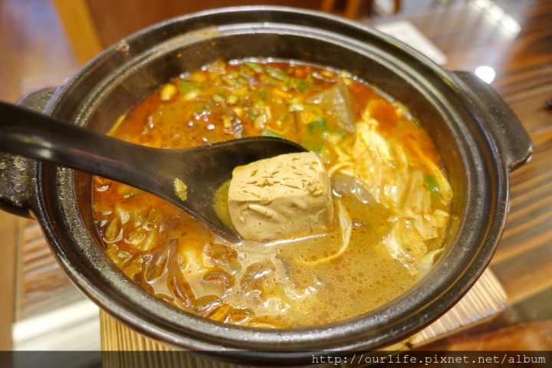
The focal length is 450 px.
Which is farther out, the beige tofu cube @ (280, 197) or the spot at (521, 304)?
the spot at (521, 304)

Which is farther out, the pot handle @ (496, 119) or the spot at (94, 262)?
the pot handle @ (496, 119)

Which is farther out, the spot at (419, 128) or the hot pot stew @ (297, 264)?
the spot at (419, 128)

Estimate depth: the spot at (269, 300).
18.0 centimeters

